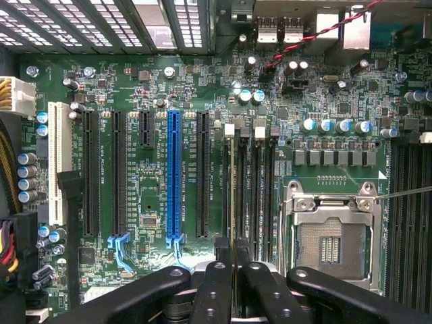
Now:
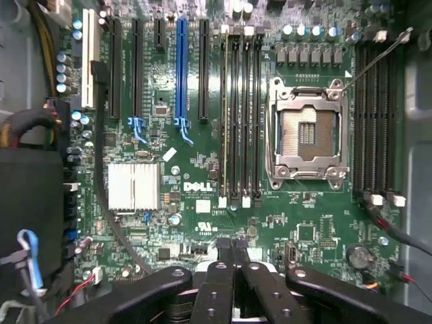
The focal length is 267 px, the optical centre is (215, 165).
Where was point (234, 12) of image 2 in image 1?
[241, 100]
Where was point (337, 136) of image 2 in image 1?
[368, 253]
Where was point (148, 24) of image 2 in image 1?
[132, 113]
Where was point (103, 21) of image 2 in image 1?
[75, 115]
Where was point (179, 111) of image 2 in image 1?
[171, 227]
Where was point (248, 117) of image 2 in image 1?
[258, 231]
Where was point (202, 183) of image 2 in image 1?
hidden
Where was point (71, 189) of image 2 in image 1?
[40, 320]
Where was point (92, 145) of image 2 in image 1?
[65, 263]
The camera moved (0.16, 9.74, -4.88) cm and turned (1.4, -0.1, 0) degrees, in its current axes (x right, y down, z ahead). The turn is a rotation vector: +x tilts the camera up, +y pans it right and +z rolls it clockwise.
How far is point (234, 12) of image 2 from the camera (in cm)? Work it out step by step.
Match in image 1: (241, 100)
Lens distortion: small
Without the rotation = (241, 100) rotated by (-1.4, 0.1, 0) degrees = (241, 107)
Parallax in y = 107 − 12 = 95 px
Pixels from centre = 107 − 165 = -58 px
Depth = (focal length × move down − pixels from centre × move ahead) ÷ parallax = (267 × 9.74 − (-58) × (-4.88)) ÷ 95 = (2600.58 − 283.04) ÷ 95 = 2317.54 ÷ 95 = 24.4 cm
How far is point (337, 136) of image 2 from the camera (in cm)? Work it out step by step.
Match in image 1: (368, 253)
Lens distortion: small
Without the rotation = (368, 253) rotated by (-1.4, 0.1, 0) degrees = (370, 260)
Parallax in y = 260 − 136 = 124 px
Pixels from centre = 260 − 165 = 95 px
Depth = (focal length × move down − pixels from centre × move ahead) ÷ parallax = (267 × 9.74 − 95 × (-4.88)) ÷ 124 = (2600.58 − (-463.6)) ÷ 124 = 3064.18 ÷ 124 = 24.7 cm
